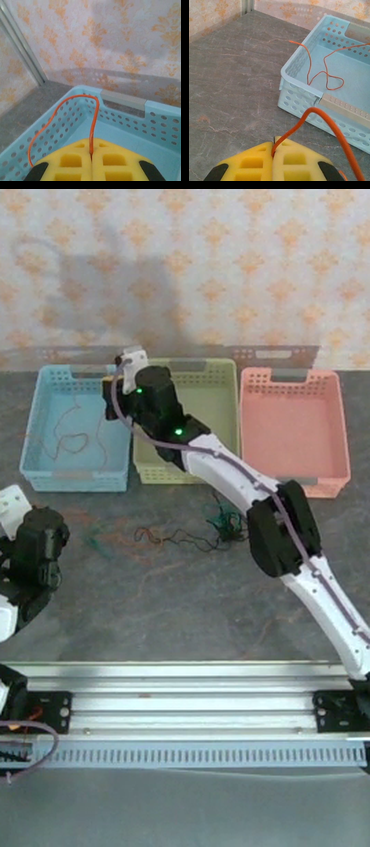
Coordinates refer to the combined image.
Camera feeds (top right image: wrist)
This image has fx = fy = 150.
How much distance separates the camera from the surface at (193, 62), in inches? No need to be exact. The camera is 12 inches from the surface at (193, 62).
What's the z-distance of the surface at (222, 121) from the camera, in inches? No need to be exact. That's 9 inches.
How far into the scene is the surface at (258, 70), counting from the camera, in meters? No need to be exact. It's roughly 0.32 meters from the lens.
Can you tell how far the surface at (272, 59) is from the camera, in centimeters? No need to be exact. 36 centimeters.
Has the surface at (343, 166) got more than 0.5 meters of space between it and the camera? no
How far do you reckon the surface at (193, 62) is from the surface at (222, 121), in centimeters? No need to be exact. That's roughly 16 centimeters.
